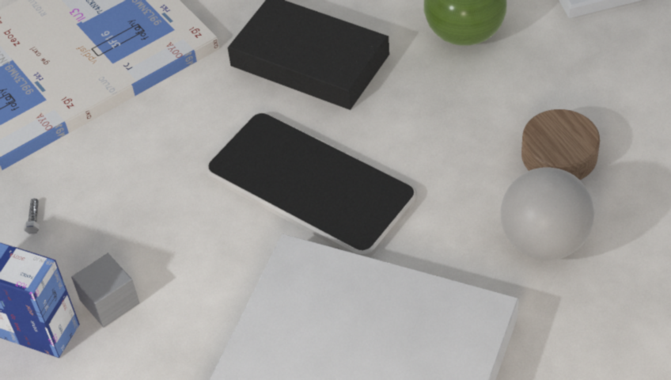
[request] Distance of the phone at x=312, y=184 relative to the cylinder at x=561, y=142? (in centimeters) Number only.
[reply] 17.6
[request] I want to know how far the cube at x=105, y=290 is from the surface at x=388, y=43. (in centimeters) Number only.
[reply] 29.6
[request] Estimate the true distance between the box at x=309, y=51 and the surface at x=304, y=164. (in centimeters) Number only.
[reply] 9.9
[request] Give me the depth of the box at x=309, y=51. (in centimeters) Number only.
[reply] 103.1
